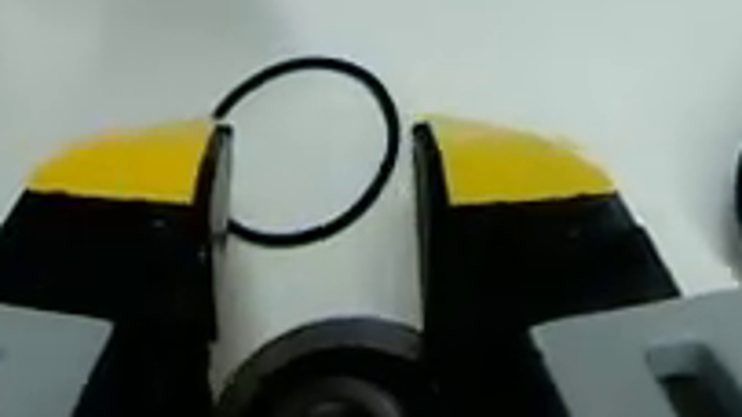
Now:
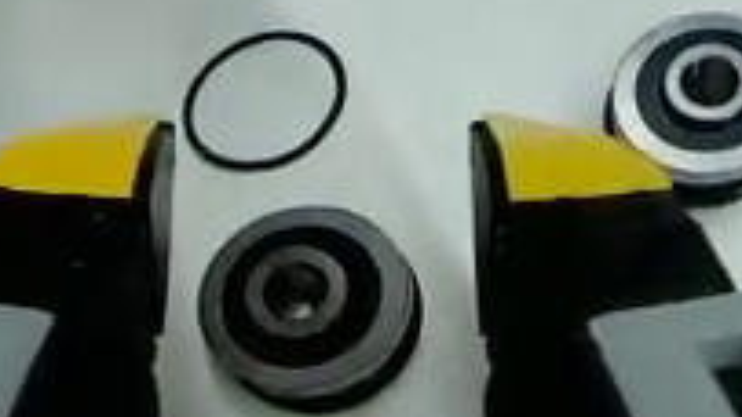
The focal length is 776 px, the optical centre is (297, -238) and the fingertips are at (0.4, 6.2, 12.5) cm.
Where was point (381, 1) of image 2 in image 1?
[396, 0]
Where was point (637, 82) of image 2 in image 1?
out of view
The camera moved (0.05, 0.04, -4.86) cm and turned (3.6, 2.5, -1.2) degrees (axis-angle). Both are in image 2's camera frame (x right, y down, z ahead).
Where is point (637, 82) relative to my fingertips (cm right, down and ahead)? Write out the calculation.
In image 1: out of view, so can't triangulate
Depth: about 14.1 cm
Right of the camera: about 7.1 cm
Down from the camera: about 6.7 cm
From the fingertips = (right, down, depth) - fingertips = (7.1, 6.7, 14.1) - (0.4, 6.2, 12.5) = (6.7, 0.5, 1.6) cm
If I closed now, would that point be between the fingertips? no
